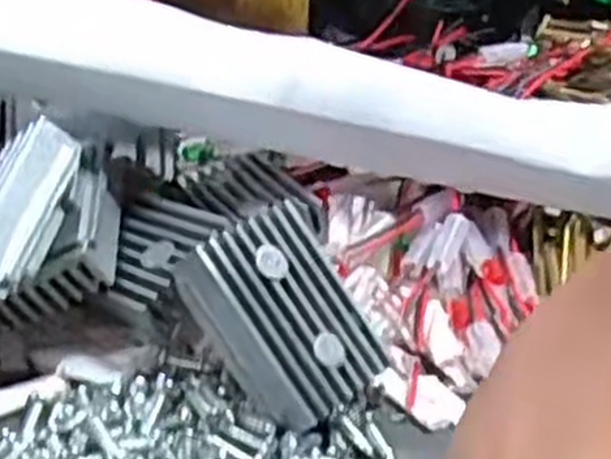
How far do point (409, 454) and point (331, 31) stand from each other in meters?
0.233

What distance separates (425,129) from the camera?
26.4cm

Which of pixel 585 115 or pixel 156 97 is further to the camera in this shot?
pixel 585 115

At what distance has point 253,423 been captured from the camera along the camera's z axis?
0.698ft

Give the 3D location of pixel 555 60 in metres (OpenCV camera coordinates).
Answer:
(0.087, -0.059, 0.352)

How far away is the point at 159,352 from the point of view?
228 mm

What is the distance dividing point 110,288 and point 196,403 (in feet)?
0.112

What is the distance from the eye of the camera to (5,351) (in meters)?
0.235

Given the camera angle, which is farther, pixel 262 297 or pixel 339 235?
pixel 339 235

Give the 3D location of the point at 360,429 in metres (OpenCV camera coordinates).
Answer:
(0.012, 0.044, 0.219)

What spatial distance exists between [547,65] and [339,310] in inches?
6.56

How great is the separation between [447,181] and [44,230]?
0.369ft

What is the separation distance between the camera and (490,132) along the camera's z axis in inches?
10.80

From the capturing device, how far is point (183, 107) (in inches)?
9.61

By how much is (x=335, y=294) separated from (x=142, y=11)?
0.084 metres

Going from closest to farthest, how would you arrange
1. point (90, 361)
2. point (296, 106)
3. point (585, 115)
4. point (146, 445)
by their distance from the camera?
point (146, 445) → point (90, 361) → point (296, 106) → point (585, 115)

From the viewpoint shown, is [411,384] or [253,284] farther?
[411,384]

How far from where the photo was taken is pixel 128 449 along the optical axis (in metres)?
0.201

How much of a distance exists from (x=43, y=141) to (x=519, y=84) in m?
0.184

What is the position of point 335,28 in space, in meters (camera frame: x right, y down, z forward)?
(0.012, -0.081, 0.411)

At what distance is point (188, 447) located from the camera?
20.4 centimetres

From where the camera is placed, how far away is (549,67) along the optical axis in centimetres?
35.1

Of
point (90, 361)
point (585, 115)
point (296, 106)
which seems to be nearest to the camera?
point (90, 361)
